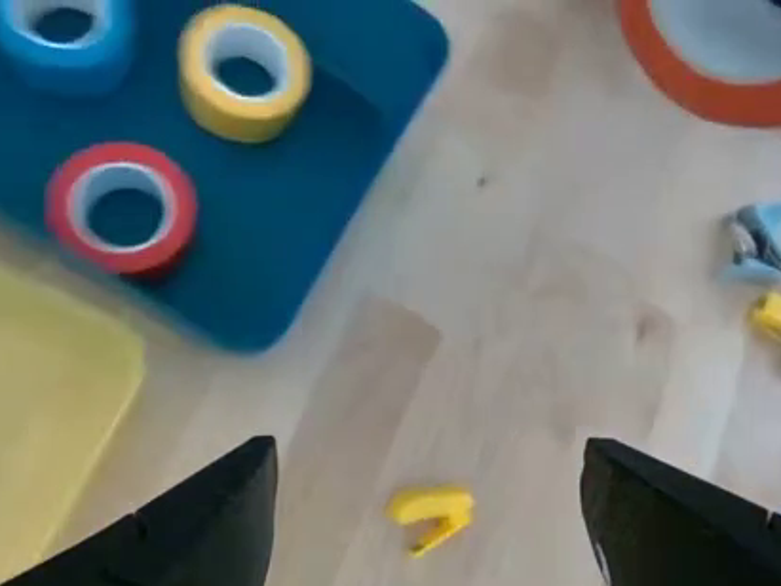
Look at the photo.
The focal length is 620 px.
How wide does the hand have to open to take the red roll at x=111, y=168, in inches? 2.5 in.
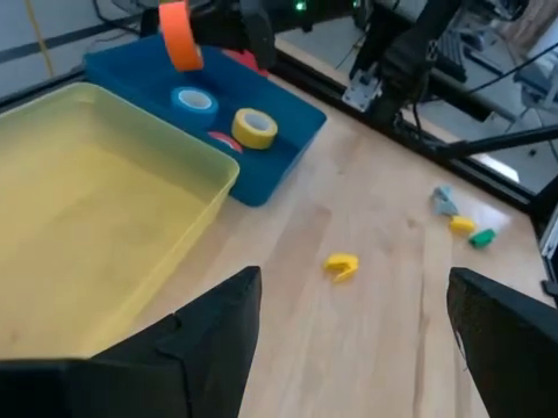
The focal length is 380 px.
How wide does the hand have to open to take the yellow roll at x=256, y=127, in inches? 2.3 in.
